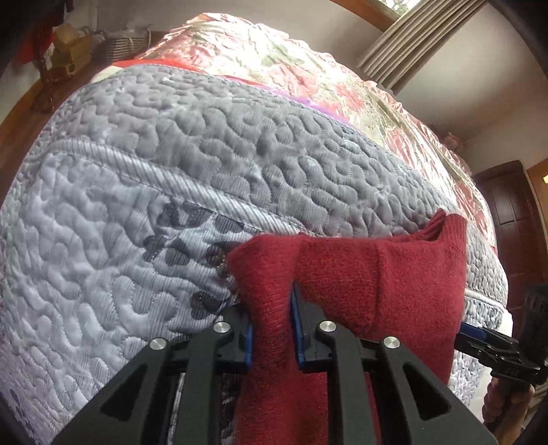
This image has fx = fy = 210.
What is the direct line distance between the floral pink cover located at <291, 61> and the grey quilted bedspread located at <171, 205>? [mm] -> distance from the floral pink cover located at <291, 61> to the grey quilted bedspread located at <171, 205> is roughly 792 mm
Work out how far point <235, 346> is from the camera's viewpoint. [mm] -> The photo places point <235, 346> at a depth of 69 mm.
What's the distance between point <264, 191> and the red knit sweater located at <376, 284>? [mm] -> In the real scene, point <264, 191> and the red knit sweater located at <376, 284> are separated by 105 mm, point to point.
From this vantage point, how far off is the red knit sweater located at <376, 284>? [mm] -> The red knit sweater located at <376, 284> sits 113 mm from the camera.
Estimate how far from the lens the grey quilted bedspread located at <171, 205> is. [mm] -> From where the picture was taken, the grey quilted bedspread located at <171, 205> is about 133 mm away.
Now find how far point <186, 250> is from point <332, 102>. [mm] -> Point <332, 102> and point <186, 250> are 719 mm apart.
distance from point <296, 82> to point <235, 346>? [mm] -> Taking depth into account, point <296, 82> and point <235, 346> are 746 mm apart.
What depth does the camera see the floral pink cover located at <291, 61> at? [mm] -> The z-distance from the camera to the floral pink cover located at <291, 61> is 598 mm.
